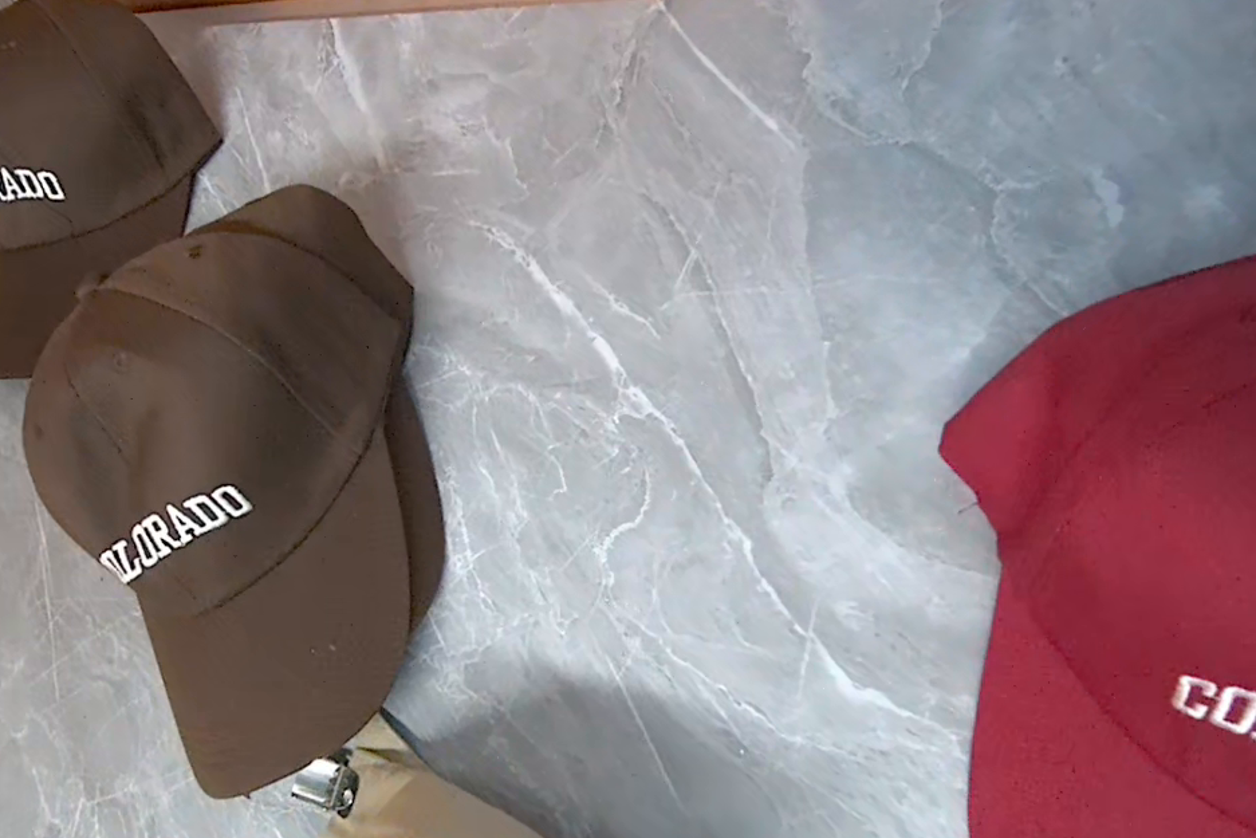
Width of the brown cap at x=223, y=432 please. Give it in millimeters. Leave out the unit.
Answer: 154
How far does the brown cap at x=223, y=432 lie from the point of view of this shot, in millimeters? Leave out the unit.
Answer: 377
